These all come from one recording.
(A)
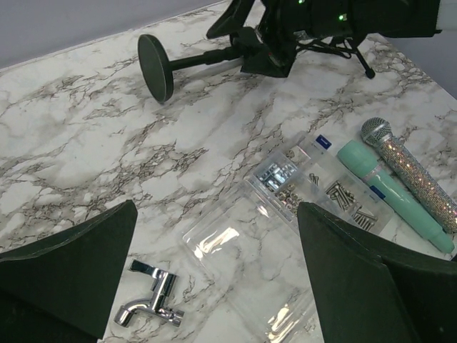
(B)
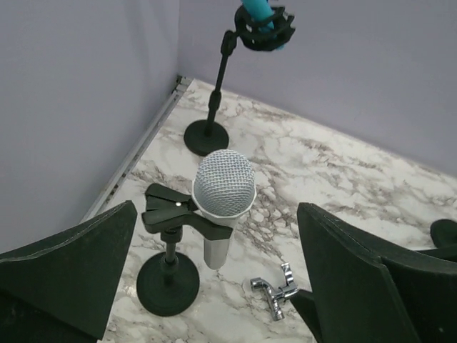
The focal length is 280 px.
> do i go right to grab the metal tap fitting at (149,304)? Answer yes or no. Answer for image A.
No
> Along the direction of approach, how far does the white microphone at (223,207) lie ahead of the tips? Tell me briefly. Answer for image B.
Around 1.1 in forward.
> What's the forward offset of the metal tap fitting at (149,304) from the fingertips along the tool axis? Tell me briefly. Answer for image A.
0.8 in forward.
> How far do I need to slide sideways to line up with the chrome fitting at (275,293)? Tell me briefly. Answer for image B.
Something like 3.5 in right.
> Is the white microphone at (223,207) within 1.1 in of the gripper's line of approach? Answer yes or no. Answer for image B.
No
